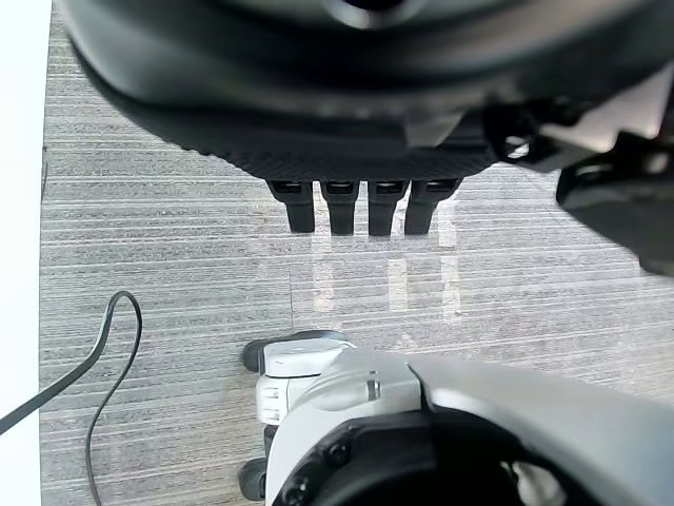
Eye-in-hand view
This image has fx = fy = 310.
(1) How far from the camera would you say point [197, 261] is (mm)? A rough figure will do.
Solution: around 566 millimeters
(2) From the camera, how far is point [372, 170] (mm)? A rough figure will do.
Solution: around 72 millimeters
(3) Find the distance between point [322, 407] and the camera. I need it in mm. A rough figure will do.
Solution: around 137 millimeters
